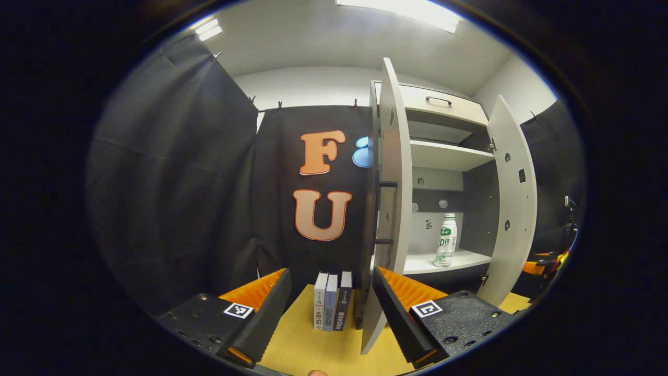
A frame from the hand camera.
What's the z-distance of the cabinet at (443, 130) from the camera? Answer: 630 mm.
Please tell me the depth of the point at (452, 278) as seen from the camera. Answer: 548 mm.
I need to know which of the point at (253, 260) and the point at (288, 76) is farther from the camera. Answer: The point at (288, 76).
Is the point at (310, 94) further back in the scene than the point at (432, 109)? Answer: Yes.
